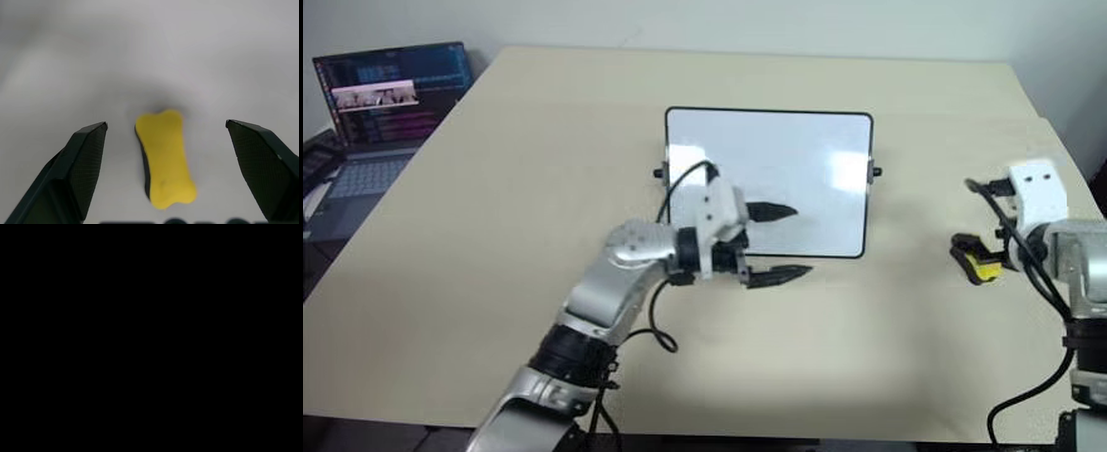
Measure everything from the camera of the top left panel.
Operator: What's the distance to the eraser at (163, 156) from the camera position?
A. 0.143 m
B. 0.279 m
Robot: A
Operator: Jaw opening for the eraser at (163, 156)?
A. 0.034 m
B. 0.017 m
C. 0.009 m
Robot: A
